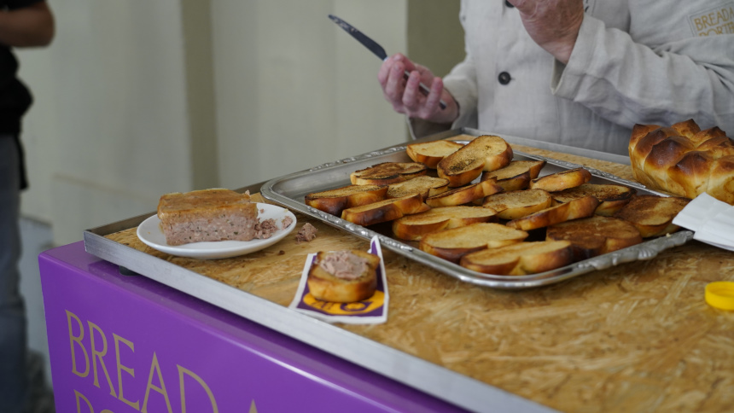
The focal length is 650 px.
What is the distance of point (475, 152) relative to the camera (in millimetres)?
1292

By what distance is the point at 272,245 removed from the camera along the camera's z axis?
1000mm

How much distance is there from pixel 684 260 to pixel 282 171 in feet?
8.99

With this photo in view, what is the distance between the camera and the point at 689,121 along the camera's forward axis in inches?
49.2

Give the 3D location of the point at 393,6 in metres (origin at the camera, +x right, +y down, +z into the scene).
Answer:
(0.11, -0.83, 2.70)

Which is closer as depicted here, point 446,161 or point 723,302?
point 723,302

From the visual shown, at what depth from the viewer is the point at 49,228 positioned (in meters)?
4.42

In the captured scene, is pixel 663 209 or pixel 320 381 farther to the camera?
pixel 663 209

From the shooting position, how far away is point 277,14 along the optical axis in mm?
3248

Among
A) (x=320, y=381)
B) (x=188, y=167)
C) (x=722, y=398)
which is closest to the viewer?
(x=722, y=398)

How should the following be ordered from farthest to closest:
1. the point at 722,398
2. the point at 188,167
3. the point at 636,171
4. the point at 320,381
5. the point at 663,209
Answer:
1. the point at 188,167
2. the point at 636,171
3. the point at 663,209
4. the point at 320,381
5. the point at 722,398

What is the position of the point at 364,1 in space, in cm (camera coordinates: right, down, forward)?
(-1, -89, 282)

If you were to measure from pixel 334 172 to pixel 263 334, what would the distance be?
559mm

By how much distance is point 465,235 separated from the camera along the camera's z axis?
93 centimetres

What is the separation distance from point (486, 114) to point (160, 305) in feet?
4.11

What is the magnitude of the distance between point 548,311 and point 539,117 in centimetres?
107

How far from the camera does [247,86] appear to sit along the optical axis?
3.50 meters

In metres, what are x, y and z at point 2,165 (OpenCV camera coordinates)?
(-1.11, -0.12, 1.98)

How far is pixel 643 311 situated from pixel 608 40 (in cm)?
82

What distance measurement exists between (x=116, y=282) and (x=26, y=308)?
8.91ft

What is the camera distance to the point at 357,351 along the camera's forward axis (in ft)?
2.30

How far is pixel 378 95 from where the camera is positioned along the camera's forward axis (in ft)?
9.50

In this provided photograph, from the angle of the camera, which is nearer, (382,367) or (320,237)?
(382,367)
